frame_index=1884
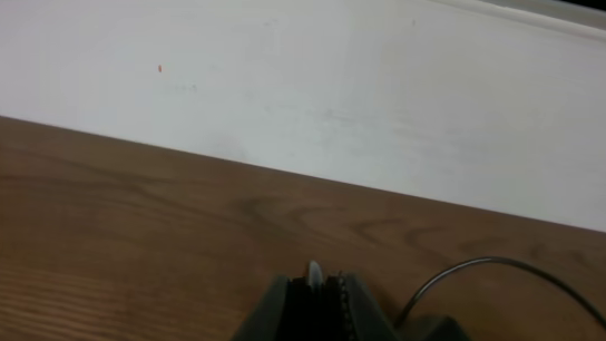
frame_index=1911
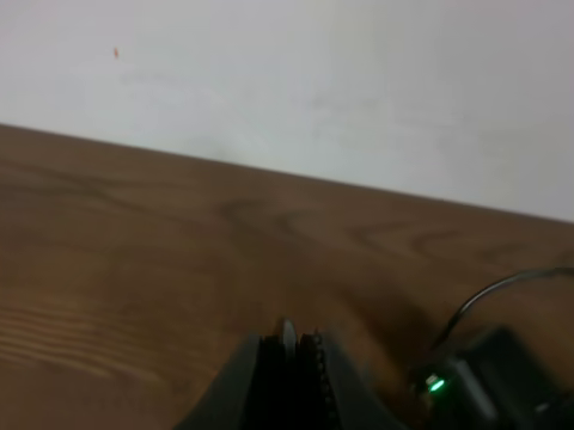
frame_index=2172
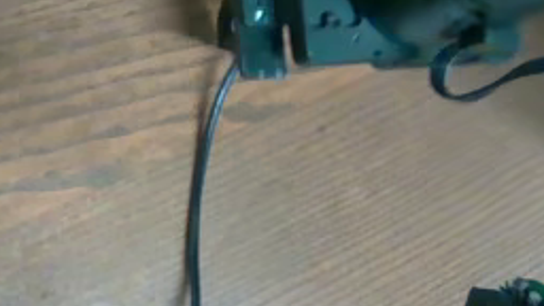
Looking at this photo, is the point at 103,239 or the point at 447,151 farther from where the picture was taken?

The point at 447,151

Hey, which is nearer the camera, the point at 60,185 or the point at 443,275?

The point at 60,185

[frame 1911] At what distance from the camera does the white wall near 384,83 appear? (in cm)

50.7 centimetres

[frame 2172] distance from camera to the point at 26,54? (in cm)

32.0 centimetres

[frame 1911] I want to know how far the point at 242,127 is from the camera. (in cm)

58.4 centimetres

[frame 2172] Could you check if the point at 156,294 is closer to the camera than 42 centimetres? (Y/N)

Y

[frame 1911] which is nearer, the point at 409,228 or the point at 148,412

The point at 148,412

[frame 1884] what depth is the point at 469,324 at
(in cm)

53.0 centimetres

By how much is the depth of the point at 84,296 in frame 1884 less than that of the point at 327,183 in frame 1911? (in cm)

16.9 centimetres

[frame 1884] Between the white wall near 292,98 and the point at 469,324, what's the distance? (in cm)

44.0 centimetres

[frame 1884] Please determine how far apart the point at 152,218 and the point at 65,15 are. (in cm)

32.9 centimetres

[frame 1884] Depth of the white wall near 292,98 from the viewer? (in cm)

59.0 centimetres

